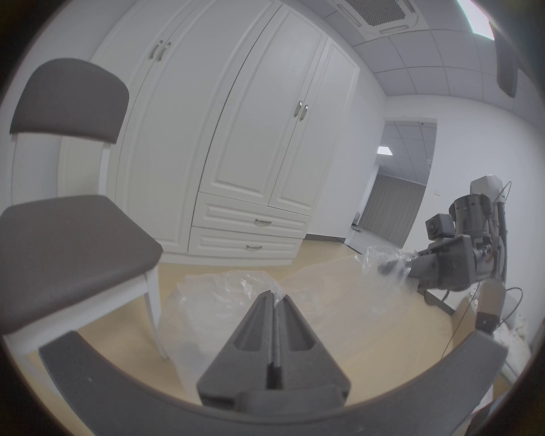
The spot at pixel (339,104) appears at a camera distance of 81.9 centimetres.
In camera coordinates, the spot at pixel (397,134) has a depth of 270.1 centimetres.
Measured from the camera, the farther of the spot at pixel (232,185) and the spot at pixel (384,219) is the spot at pixel (384,219).
Depth-wise, the spot at pixel (377,191) exceeds the spot at pixel (283,251) by 450.4 centimetres.
The estimated depth of the spot at pixel (206,216) from the camera is 72.4 centimetres.
